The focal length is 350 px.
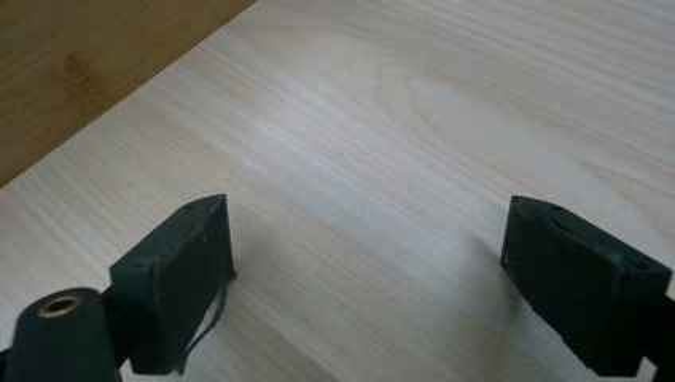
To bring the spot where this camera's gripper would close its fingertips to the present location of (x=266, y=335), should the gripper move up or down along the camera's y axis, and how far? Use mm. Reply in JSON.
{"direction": "down", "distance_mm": 38}

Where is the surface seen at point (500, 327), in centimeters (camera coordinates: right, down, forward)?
(5.1, 4.2, 10.7)

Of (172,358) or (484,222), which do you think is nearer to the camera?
(172,358)

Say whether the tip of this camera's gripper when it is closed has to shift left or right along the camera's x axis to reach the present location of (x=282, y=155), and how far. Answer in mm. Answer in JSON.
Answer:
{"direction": "left", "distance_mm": 31}

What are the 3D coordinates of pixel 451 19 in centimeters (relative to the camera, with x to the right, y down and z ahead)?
(5.8, -8.7, 17.5)

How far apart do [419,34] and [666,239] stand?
5.10 inches

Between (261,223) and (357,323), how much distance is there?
0.048m

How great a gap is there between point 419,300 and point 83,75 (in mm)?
159

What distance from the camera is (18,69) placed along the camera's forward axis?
12.6cm

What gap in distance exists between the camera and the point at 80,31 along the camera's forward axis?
135 millimetres

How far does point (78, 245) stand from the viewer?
4.92 inches

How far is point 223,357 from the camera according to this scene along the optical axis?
105 mm

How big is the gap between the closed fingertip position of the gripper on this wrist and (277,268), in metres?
0.035

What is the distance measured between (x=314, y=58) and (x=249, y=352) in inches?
5.05

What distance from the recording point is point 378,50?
6.54 inches

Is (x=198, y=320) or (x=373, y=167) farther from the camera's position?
(x=373, y=167)

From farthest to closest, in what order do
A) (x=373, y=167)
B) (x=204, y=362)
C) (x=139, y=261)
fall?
(x=373, y=167), (x=204, y=362), (x=139, y=261)

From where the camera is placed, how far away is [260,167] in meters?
0.137

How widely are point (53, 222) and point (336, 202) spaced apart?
10.8 cm

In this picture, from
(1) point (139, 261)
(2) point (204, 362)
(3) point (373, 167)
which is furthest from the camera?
(3) point (373, 167)

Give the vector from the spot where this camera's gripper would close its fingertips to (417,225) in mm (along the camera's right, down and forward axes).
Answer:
(20, 6, 11)

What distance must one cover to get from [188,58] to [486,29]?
0.148 m

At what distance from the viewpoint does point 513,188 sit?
0.129m

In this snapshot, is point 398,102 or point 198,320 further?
point 398,102

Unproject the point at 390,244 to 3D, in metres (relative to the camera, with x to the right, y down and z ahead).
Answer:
(0.019, 0.019, 0.120)

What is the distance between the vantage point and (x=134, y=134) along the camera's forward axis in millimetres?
147

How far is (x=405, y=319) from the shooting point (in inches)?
4.28
